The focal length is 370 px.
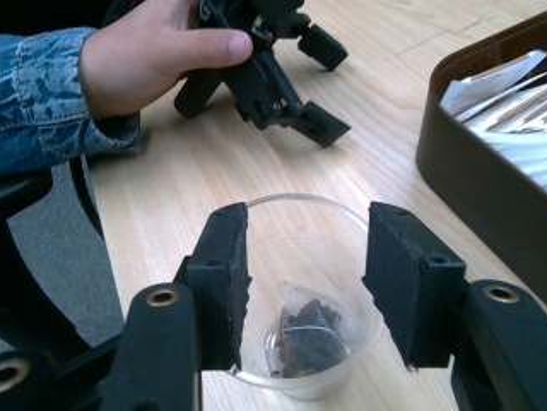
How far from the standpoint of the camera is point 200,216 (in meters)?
0.26

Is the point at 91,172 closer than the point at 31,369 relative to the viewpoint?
No

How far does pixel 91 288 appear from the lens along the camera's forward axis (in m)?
1.16

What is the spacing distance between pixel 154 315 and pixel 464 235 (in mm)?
208

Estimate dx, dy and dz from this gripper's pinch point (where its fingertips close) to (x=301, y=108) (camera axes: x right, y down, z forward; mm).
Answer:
(9, -70, 133)

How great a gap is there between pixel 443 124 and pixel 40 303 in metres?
0.40

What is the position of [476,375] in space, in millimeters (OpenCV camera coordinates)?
(37, 31, 68)

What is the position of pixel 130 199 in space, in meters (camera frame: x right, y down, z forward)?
(-0.109, -0.005, 0.284)

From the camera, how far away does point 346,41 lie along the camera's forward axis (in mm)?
361

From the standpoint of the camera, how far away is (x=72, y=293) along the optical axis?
115.9 cm

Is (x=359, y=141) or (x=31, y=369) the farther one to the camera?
(x=359, y=141)

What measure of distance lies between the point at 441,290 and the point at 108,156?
0.31 m

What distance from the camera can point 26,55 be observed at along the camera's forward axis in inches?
9.40

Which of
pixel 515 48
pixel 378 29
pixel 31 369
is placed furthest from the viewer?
pixel 378 29

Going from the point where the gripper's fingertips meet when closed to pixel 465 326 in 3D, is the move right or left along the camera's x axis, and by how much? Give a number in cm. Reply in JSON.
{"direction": "right", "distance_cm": 2.7}

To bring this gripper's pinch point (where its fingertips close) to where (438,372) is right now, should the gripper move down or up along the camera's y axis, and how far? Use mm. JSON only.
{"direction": "down", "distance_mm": 76}

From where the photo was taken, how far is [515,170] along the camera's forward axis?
0.556 feet

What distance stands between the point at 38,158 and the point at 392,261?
26.8cm

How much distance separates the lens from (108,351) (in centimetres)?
6.4

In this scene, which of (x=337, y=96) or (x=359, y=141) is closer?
(x=359, y=141)

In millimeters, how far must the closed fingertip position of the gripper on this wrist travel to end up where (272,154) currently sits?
181

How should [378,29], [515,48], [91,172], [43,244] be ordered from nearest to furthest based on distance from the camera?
1. [515,48]
2. [91,172]
3. [378,29]
4. [43,244]

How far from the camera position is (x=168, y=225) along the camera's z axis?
10.38 inches

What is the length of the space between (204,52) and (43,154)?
14.0 centimetres

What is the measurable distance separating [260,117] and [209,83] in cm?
8.2

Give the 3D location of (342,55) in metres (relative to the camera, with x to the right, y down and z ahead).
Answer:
(0.060, -0.130, 0.321)

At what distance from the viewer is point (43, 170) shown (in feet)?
0.93
